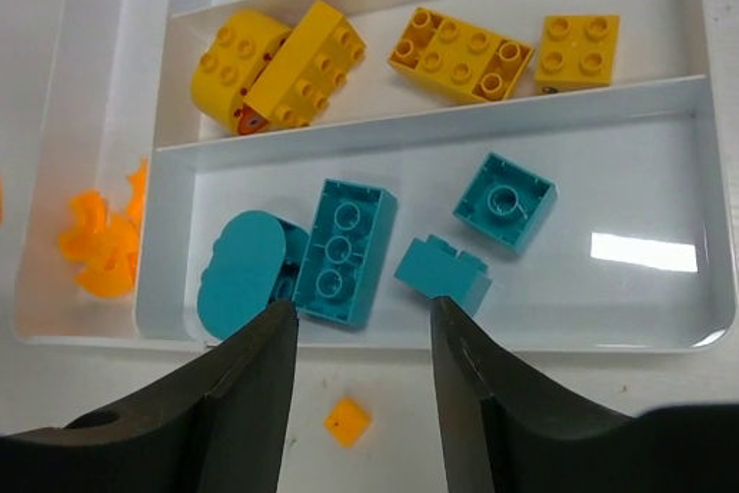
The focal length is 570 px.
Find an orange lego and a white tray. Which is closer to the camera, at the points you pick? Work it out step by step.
Orange lego: pixel (455, 57), depth ≈ 26.1 cm
White tray: pixel (626, 269), depth ≈ 23.5 cm
Depths: 23.5 < 26.1
Closer to the camera: white tray
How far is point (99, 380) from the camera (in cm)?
33.1
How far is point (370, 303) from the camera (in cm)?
27.0
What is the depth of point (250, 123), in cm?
29.9
